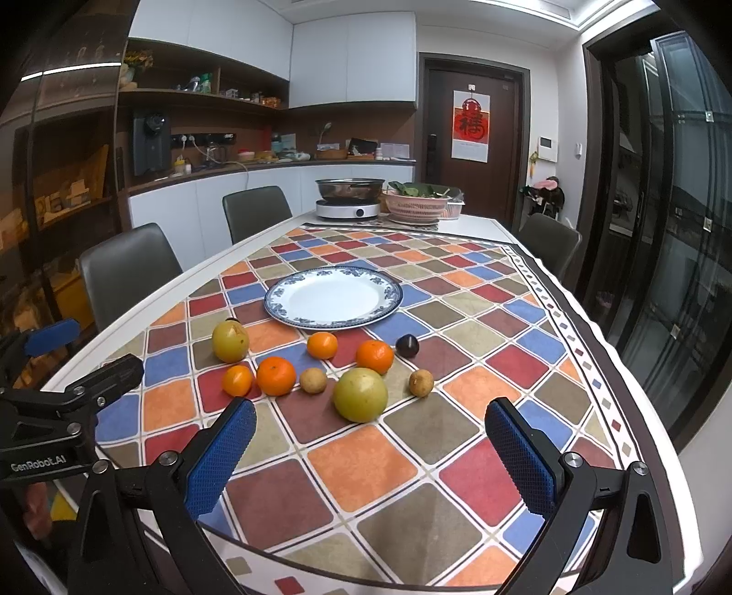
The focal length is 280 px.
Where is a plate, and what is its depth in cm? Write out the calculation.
Position in the image: (341, 296)
Opposite edges: (264, 301), (402, 293)
Apparent size = sqrt((402 - 264)^2 + (301 - 293)^2) = 138 px
Physical size: about 21.8 cm
Distance from the camera = focal length * physical size / apparent size = 280 * 21.8 / 138 = 44.2 cm
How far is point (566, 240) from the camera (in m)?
0.67
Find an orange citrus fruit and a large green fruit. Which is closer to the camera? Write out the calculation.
Orange citrus fruit: at (275, 372), depth: about 25.6 cm
Large green fruit: at (359, 393), depth: about 23.1 cm
Compare the depths: 23.1 < 25.6
Closer to the camera: large green fruit
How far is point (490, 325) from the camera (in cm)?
39.4
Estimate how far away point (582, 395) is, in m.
0.26
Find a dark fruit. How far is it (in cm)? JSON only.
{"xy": [407, 346], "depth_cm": 31.9}
